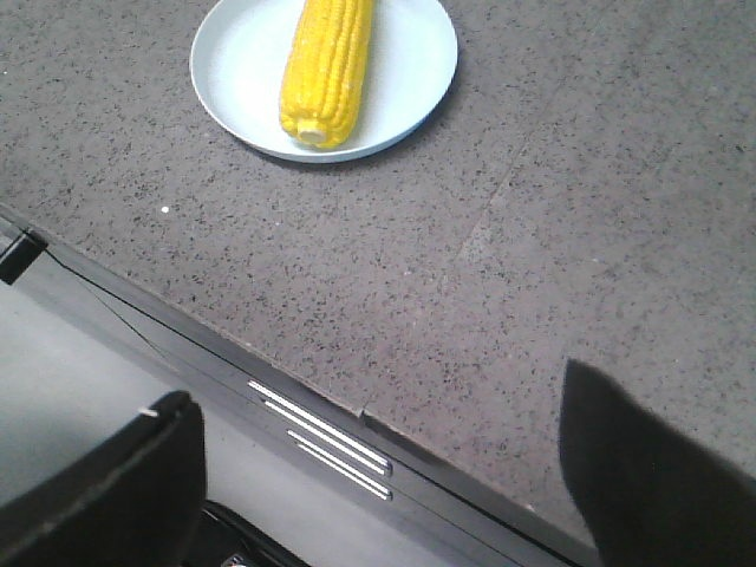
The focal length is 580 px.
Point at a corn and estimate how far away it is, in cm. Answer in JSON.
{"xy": [324, 76], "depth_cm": 35.8}
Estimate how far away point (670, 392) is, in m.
0.312
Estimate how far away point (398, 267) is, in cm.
35.0
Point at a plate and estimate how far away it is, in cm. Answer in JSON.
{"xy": [242, 40], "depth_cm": 43.1}
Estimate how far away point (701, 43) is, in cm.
42.6
